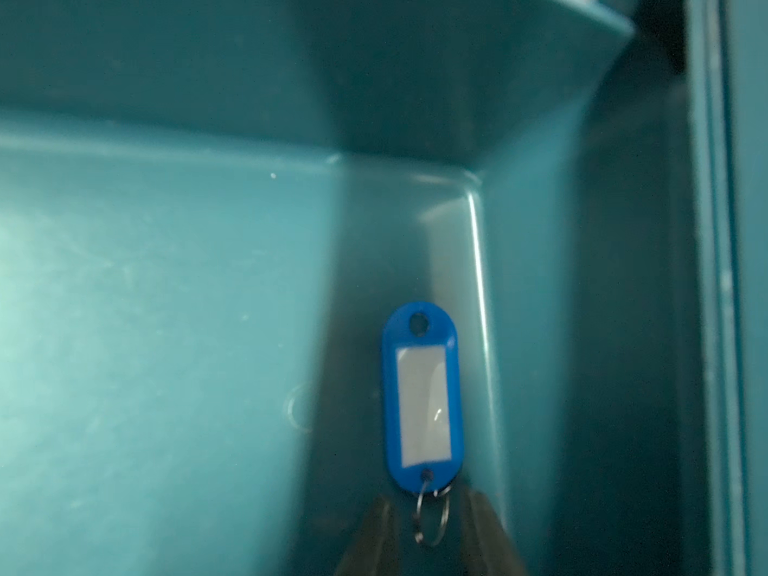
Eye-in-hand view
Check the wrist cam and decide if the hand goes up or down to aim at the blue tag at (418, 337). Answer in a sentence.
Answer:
Move up in the image.
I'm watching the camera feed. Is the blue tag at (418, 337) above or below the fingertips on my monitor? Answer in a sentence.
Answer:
In the frame, the blue tag at (418, 337) is above the fingertips.
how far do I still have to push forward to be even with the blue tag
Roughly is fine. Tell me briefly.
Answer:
1 inch ahead.
